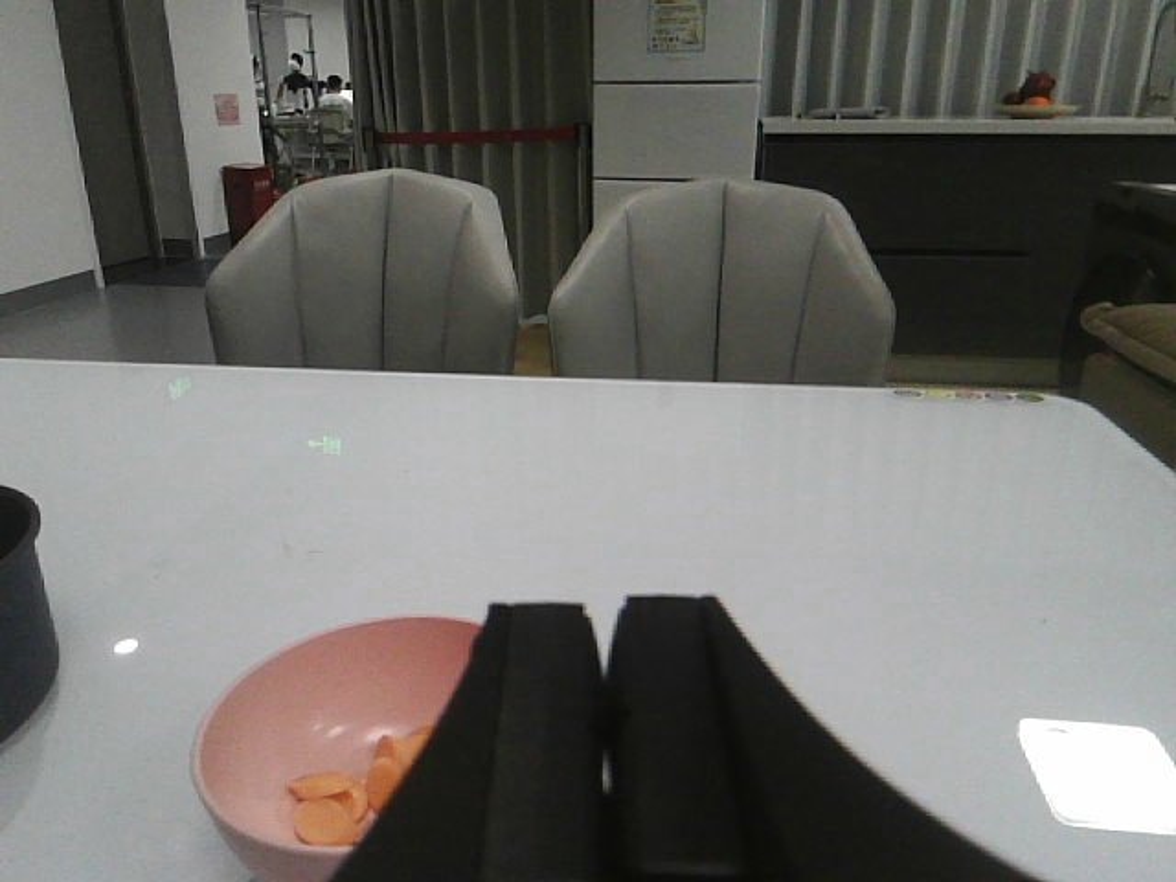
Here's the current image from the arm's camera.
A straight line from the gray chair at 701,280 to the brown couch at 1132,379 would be 28in long.
